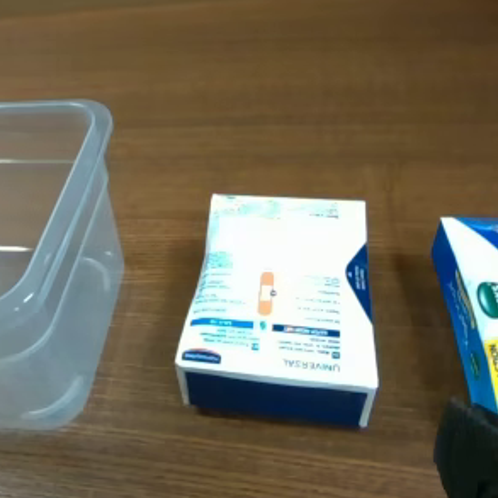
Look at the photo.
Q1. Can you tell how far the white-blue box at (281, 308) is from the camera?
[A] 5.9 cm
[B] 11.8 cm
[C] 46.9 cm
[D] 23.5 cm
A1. [D] 23.5 cm

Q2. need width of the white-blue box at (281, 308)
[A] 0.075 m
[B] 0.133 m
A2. [A] 0.075 m

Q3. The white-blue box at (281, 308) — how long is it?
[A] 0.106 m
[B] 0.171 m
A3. [A] 0.106 m

